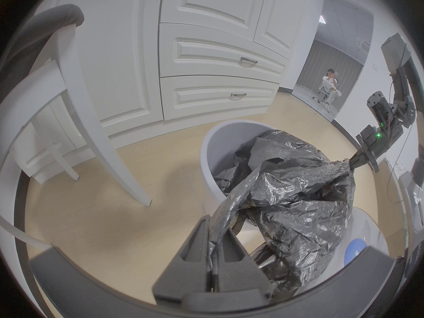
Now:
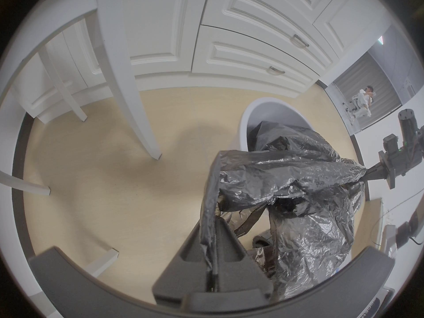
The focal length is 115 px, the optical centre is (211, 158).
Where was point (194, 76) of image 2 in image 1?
[168, 122]
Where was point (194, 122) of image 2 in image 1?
[176, 163]
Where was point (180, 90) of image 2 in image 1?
[159, 138]
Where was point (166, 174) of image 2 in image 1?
[159, 218]
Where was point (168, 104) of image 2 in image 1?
[150, 153]
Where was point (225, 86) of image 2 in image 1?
[198, 124]
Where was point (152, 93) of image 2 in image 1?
[134, 146]
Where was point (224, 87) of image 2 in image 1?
[198, 125]
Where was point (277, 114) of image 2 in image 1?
[240, 133]
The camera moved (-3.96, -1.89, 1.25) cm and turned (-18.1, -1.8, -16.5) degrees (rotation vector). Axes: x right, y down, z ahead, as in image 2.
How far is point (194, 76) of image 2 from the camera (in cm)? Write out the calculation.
Same point in image 1: (168, 122)
Lens distortion: too large to triangulate
Depth by eye ≈ 40.1 cm
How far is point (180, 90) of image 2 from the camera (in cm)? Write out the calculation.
Same point in image 1: (159, 138)
Lens distortion: too large to triangulate
Depth by eye ≈ 43.6 cm
